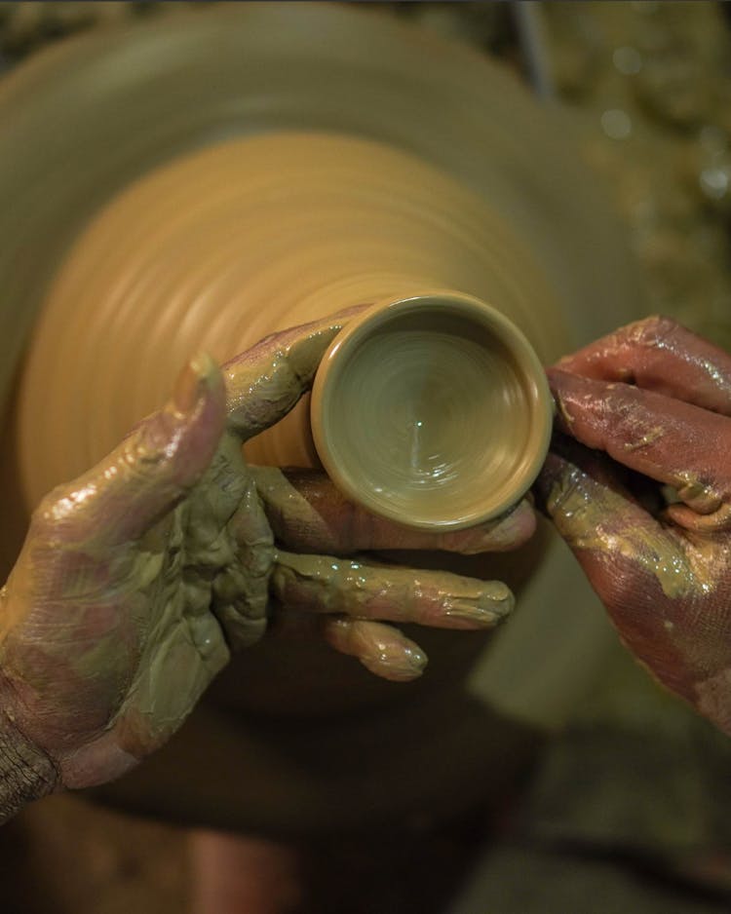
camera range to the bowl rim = 15.5 inches
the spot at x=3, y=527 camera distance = 20.2 inches
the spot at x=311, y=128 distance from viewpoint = 21.4 inches
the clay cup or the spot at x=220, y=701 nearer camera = the clay cup
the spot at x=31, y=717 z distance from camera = 15.7 inches
